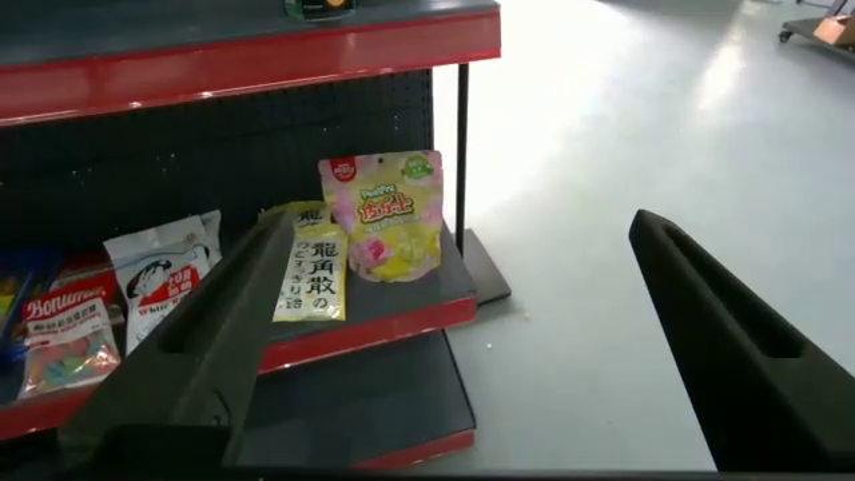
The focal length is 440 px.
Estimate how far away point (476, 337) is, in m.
1.256
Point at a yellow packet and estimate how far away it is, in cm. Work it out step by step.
Pixel: (384, 186)
Edge pixels: (337, 222), (441, 213)
Size in pixels = √((441 − 337)² + (222 − 213)²) = 104 px
Actual size ≈ 15.4 cm
Depth = focal length × actual size ÷ size in pixels = 440 × 15.4 ÷ 104 = 65.2 cm
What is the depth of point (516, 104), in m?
2.061
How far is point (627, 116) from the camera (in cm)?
202.5
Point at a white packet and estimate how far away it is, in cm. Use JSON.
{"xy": [158, 255], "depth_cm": 68.5}
